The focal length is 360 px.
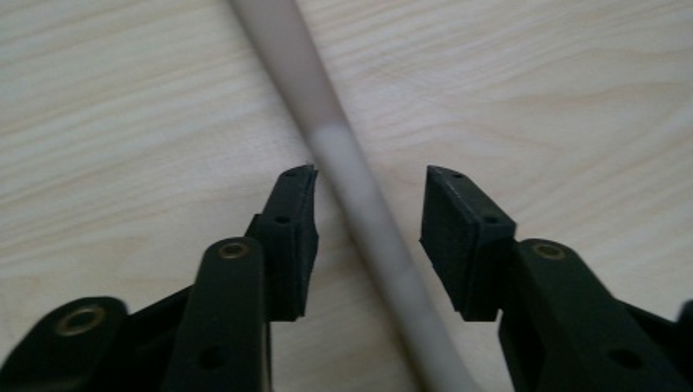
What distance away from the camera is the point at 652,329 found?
0.199ft

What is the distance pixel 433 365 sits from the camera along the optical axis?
10.9 cm

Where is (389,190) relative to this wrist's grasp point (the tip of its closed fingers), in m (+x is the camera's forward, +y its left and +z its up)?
(0.019, -0.006, 0.004)

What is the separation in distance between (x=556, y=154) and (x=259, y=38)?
0.12 meters

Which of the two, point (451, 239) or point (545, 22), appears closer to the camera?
point (451, 239)

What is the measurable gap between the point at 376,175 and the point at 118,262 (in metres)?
0.10

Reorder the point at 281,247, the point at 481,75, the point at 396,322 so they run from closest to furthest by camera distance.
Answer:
1. the point at 281,247
2. the point at 396,322
3. the point at 481,75

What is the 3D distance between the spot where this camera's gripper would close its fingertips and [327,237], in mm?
26

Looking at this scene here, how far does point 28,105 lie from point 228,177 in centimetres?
8.8

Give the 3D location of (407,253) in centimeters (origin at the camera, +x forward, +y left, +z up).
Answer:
(11.1, -1.9, -1.8)

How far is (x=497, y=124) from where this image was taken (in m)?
0.13

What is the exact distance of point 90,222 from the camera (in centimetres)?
13.2

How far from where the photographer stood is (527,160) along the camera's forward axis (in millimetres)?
130

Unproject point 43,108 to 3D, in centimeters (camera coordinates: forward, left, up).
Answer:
(14.0, 12.1, 3.5)

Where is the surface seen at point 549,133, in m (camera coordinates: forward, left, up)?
(0.132, -0.076, 0.024)

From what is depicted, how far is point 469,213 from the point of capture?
7.7cm

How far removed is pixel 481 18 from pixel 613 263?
10.4 centimetres

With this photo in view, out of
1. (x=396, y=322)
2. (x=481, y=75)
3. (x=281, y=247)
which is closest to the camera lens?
(x=281, y=247)

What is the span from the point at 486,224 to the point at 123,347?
2.75 inches

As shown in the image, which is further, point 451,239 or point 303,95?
point 303,95

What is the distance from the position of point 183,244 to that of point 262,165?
0.04 metres

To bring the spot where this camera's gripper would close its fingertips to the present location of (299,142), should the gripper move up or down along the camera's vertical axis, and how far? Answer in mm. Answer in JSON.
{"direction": "up", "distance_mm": 22}

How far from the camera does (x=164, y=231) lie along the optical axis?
13.0 cm

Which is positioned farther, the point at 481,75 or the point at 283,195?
the point at 481,75

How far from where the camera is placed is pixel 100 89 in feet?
0.46

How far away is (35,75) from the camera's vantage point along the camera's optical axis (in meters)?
0.14

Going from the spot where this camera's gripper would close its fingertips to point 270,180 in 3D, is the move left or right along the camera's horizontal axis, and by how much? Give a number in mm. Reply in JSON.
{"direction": "left", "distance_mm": 38}
